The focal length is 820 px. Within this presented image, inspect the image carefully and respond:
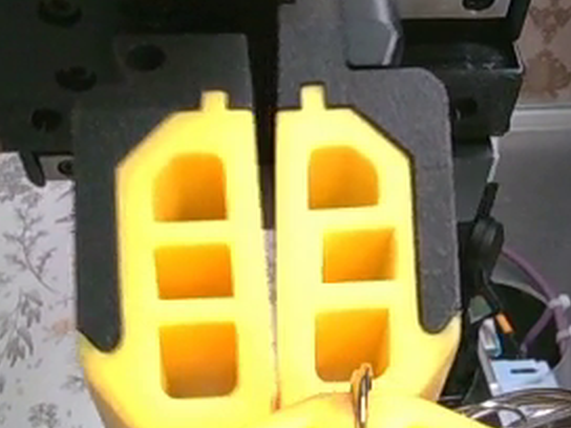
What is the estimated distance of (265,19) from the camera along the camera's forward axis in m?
0.13

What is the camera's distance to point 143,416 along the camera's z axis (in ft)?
0.36

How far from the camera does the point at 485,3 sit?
14.9 centimetres

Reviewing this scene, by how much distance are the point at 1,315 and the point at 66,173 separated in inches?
17.87

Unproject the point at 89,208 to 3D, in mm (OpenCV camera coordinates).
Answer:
(-27, -1, 117)

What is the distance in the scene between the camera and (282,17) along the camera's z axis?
0.418ft

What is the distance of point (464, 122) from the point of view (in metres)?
0.16

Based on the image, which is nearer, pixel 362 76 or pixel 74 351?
pixel 362 76

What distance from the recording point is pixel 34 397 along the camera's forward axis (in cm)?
54.0

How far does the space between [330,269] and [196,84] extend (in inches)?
1.35

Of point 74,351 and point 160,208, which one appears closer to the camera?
point 160,208

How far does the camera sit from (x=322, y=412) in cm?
8.7

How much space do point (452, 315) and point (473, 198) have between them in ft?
0.23

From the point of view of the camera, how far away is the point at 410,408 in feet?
0.28

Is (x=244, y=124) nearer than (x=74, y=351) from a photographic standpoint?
Yes

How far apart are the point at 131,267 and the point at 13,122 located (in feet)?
0.18

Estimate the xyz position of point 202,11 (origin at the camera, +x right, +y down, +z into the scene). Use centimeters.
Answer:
(-1.3, -3.3, 13.2)

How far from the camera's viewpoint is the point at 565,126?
793 mm

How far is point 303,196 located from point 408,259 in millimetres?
17

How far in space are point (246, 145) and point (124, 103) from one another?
1.9 centimetres

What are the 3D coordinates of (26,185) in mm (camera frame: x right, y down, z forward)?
(-221, -26, 718)
